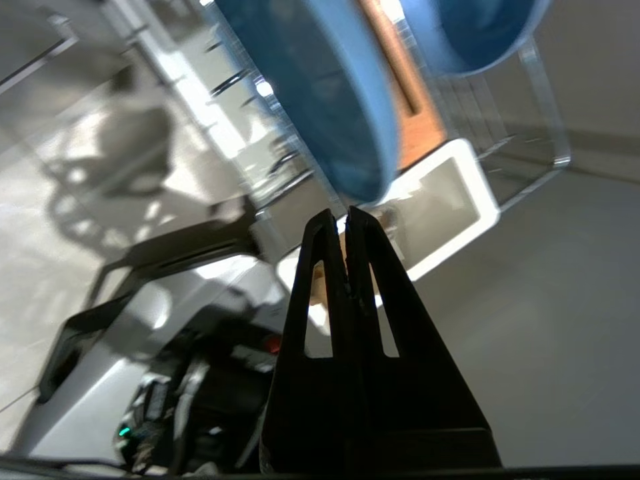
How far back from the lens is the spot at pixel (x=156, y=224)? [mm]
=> Its depth is about 833 mm.
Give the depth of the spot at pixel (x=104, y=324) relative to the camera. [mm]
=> The spot at pixel (x=104, y=324) sits about 651 mm away.
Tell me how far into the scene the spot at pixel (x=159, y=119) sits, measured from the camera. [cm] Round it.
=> That's 78 cm.
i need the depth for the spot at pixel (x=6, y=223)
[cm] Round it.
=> 77 cm or so.
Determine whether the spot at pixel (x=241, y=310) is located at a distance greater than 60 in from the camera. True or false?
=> False
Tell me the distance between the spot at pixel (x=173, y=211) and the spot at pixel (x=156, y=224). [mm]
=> Roughly 41 mm.
